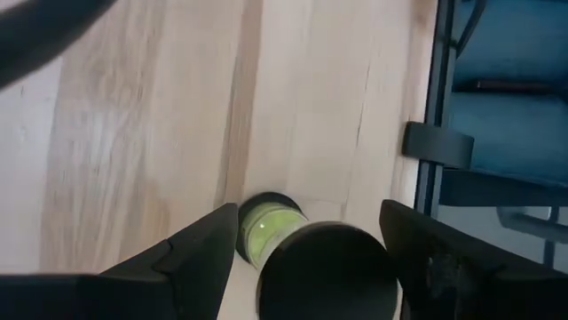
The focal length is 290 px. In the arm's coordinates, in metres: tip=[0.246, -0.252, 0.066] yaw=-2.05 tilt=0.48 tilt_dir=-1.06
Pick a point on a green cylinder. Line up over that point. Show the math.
Green cylinder: at (265, 228)
Going straight down, the gripper lands at: (312, 212)
Error right in the image ≈ -0.009 m
Error up in the image ≈ -0.013 m
Image right, in the arm's axes = (cos(yaw), sin(yaw)) = (cos(-2.05), sin(-2.05)) = (-0.461, -0.887)
Image up, in the arm's axes = (-sin(yaw), cos(yaw)) = (0.887, -0.461)
Move = error right * image right + error up * image up = -0.009 * (-0.461, -0.887) + (-0.013) * (0.887, -0.461) = (-0.007, 0.014) m
New position = tip + move = (0.246, -0.252) + (-0.007, 0.014) = (0.239, -0.238) m
Distance to move = sqrt((-0.007)^2 + 0.014^2) = 0.016 m
Lined up before the move (within 0.02 m)? 0.016 < 0.02, so yes
